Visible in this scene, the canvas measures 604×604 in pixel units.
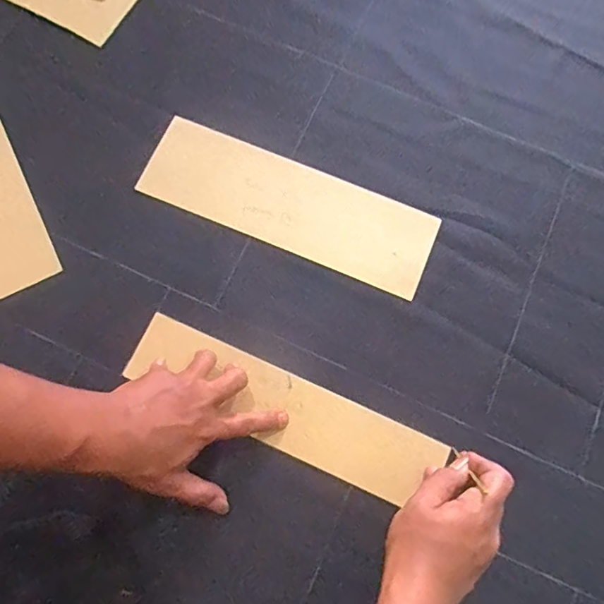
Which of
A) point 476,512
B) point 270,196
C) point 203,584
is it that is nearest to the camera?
point 476,512

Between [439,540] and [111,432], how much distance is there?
0.825ft

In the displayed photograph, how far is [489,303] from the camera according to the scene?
51.5 cm

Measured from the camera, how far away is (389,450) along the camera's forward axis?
482mm

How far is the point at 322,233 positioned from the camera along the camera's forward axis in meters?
0.530

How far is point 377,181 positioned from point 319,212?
79 millimetres

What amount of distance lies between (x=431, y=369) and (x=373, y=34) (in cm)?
38.8

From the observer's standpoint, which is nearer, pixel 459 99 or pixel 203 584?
pixel 203 584

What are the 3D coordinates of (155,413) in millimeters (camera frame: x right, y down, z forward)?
(-114, 87, 393)

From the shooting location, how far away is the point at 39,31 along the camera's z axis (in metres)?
0.582

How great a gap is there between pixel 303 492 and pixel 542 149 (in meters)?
0.448

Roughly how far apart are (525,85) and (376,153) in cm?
19.9

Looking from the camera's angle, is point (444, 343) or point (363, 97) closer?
point (444, 343)

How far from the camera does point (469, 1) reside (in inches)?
24.55

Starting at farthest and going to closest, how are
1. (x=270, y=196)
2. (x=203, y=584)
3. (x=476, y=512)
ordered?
(x=270, y=196)
(x=203, y=584)
(x=476, y=512)

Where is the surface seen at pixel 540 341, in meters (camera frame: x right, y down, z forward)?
(0.242, 0.040, 0.511)

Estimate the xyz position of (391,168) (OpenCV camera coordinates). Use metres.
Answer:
(0.100, -0.149, 0.561)

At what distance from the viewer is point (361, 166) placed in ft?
1.844

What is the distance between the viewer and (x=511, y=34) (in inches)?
23.98

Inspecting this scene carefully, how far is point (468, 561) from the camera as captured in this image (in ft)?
1.198

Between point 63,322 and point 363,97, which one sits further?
point 363,97

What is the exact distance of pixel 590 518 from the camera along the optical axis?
18.61 inches

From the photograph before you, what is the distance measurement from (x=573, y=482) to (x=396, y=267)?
0.873 ft
